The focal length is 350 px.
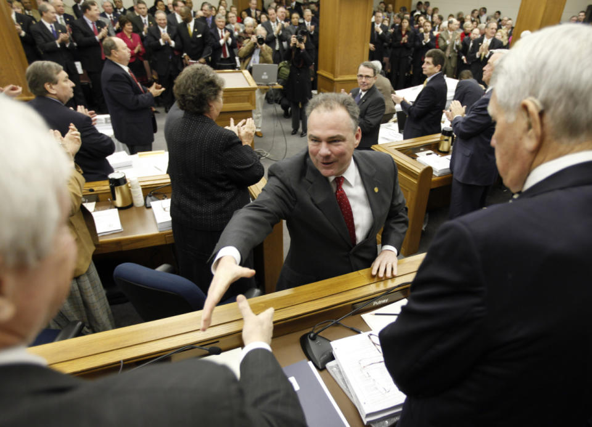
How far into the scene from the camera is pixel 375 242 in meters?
1.79

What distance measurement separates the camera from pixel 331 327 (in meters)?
1.35

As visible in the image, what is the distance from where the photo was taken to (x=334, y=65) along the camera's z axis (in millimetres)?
6500

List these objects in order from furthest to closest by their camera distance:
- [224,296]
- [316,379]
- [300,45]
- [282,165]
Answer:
1. [300,45]
2. [224,296]
3. [282,165]
4. [316,379]

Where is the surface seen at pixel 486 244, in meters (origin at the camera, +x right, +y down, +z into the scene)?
(0.33, 0.05, 0.61)

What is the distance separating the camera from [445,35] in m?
8.69

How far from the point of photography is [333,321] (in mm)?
1345

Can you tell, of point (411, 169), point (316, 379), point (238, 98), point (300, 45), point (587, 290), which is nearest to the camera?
point (587, 290)

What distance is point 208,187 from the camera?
83.8 inches

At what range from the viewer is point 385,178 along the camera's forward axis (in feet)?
5.69

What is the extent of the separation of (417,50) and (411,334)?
9.75 meters

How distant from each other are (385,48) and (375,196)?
8.79 metres

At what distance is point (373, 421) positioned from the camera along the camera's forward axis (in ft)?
3.36

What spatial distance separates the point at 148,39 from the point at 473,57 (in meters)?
7.12

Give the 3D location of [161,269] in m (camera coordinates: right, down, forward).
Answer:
(-0.78, 0.33, 2.03)

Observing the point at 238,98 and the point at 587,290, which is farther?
the point at 238,98

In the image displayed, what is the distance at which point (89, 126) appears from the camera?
103 inches

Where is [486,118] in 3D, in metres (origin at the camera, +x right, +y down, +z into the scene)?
(1.52, -0.76, 2.78)

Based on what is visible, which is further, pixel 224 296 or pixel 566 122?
pixel 224 296

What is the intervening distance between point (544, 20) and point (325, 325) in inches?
273

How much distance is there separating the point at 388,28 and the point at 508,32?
3.12m

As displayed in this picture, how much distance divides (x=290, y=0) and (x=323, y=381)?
504 inches

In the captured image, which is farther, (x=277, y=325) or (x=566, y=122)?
(x=277, y=325)
